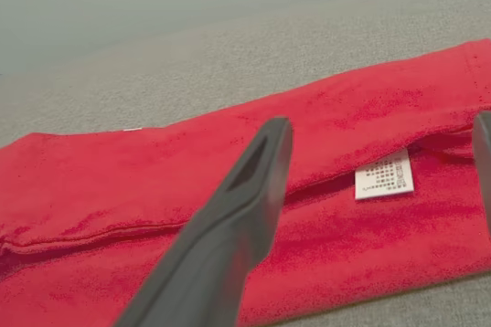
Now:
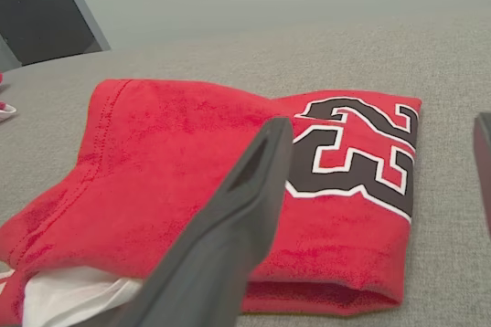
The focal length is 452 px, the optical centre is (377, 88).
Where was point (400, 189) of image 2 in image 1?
hidden
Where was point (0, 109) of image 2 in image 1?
out of view
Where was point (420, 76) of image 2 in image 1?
[296, 76]
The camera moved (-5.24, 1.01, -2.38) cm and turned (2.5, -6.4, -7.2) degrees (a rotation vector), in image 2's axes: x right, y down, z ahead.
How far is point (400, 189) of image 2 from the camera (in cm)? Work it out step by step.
Match in image 1: hidden, so can't triangulate
Depth by eye ≈ 22.0 cm
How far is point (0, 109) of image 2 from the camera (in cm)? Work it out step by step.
Match in image 1: out of view, so can't triangulate
Depth by eye ≈ 41.8 cm
